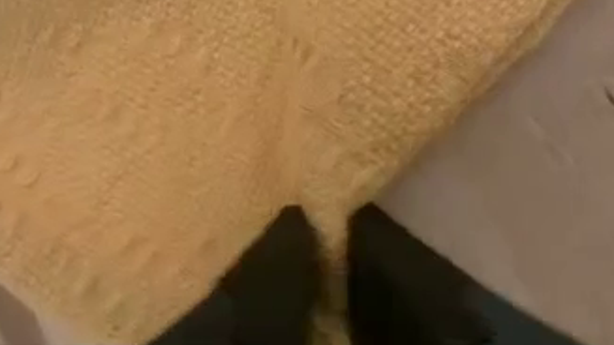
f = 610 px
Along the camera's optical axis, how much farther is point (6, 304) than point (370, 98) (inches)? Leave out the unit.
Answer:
0.9
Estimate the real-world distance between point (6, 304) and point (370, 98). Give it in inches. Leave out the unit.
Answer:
3.4
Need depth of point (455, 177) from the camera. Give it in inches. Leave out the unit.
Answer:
4.2
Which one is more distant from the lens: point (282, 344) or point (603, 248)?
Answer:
point (603, 248)
